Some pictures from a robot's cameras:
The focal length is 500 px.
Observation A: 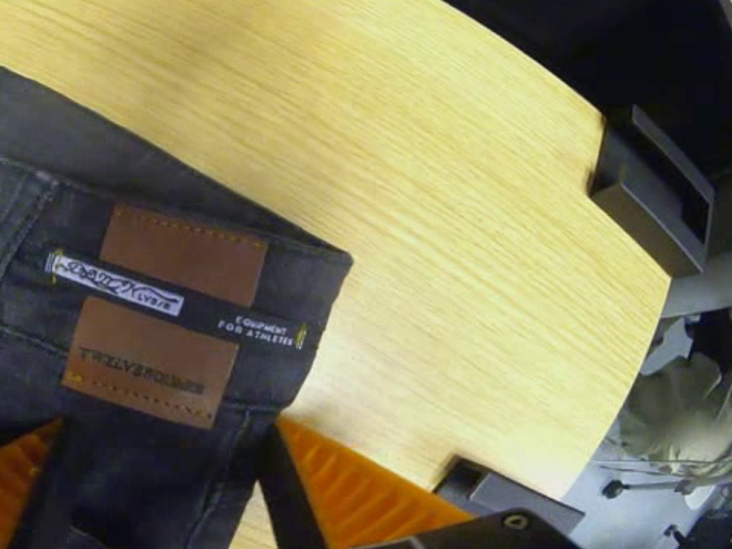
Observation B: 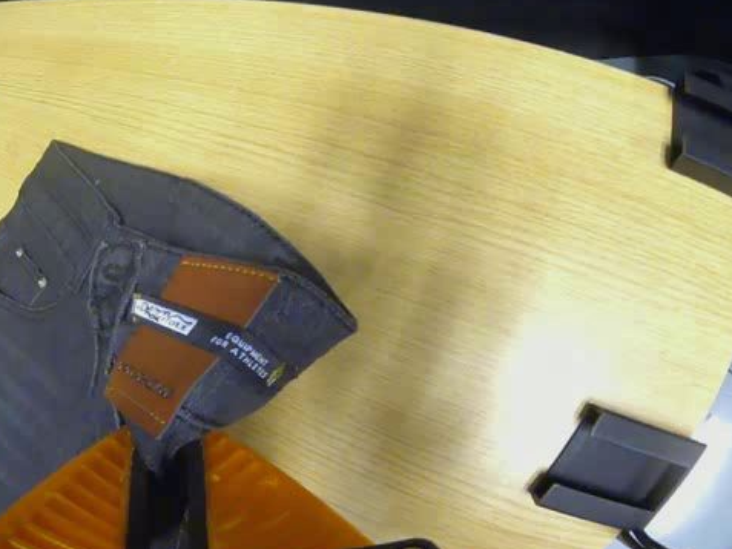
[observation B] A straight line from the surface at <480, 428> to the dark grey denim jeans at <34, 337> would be 25 centimeters long.
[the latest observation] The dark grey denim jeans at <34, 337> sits 24 centimeters from the camera.
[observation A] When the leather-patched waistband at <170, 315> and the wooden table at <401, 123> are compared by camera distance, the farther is the wooden table.
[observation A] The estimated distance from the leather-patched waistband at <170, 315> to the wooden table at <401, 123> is 11 centimeters.
